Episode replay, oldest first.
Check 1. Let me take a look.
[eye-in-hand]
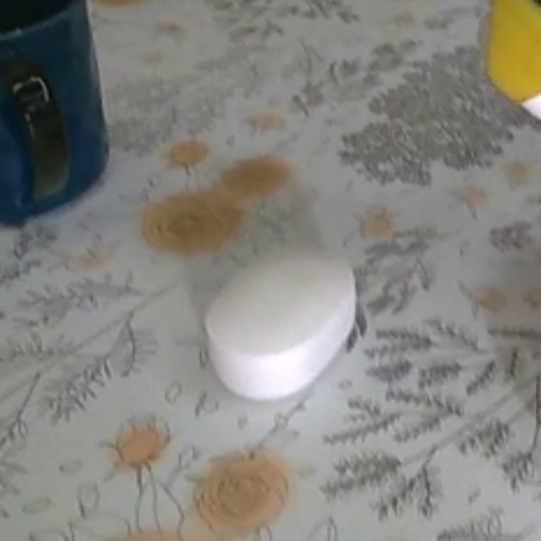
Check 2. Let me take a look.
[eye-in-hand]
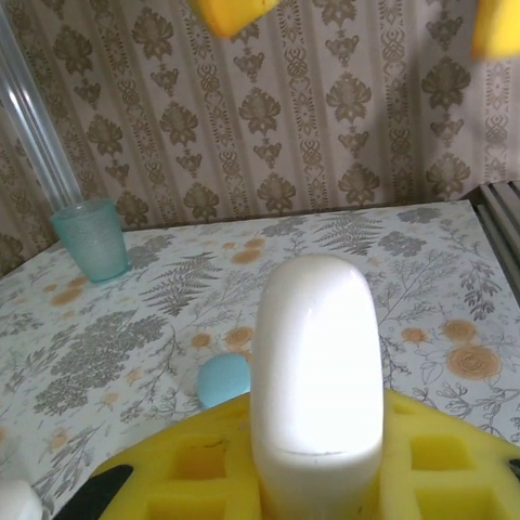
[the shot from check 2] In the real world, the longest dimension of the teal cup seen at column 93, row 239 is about 4.4 inches.
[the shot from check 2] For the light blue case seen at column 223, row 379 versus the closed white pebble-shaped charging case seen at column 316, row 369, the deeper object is the light blue case.
